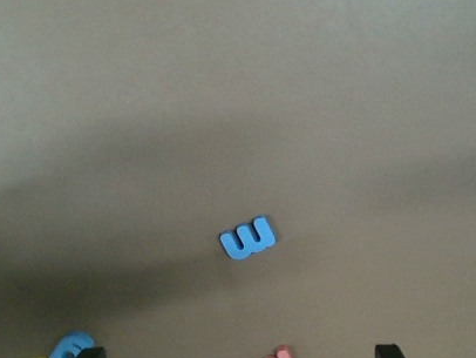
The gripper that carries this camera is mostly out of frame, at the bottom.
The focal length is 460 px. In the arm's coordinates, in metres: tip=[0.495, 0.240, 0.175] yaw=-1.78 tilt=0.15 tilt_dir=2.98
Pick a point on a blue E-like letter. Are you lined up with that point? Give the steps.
Blue E-like letter: at (247, 240)
Where the gripper would land: (253, 203)
Error right in the image: about -0.004 m
Error up in the image: about -0.025 m
Image right, in the arm's axes = (cos(yaw), sin(yaw)) = (cos(-1.78), sin(-1.78)) = (-0.208, -0.978)
Image up, in the arm's axes = (-sin(yaw), cos(yaw)) = (0.978, -0.208)
Move = error right * image right + error up * image up = -0.004 * (-0.208, -0.978) + (-0.025) * (0.978, -0.208) = (-0.024, 0.009) m
Target = tip + move = (0.495, 0.240) + (-0.024, 0.009) = (0.471, 0.249) m
Distance to move = sqrt((-0.024)^2 + 0.009^2) = 0.026 m
Lined up (within 0.02 m)? 0.026 >= 0.02, so no
